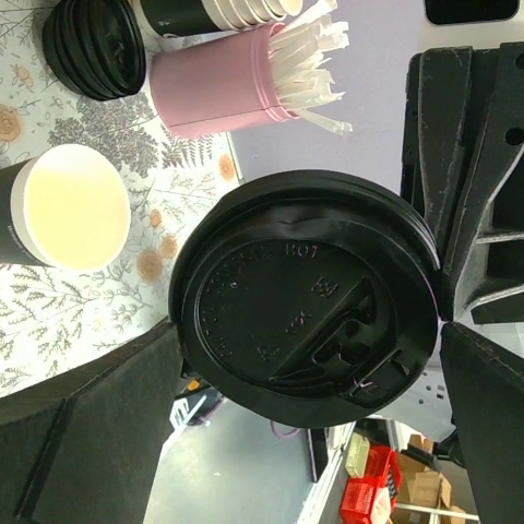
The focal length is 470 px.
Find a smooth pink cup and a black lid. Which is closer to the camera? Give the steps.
Smooth pink cup: pixel (213, 87), depth ≈ 52.2 cm
Black lid: pixel (302, 302), depth ≈ 13.9 cm
Compare the depths: 13.9 < 52.2
Closer to the camera: black lid
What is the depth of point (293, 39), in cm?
47.6
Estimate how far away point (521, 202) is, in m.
0.199
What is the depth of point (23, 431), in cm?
6.8
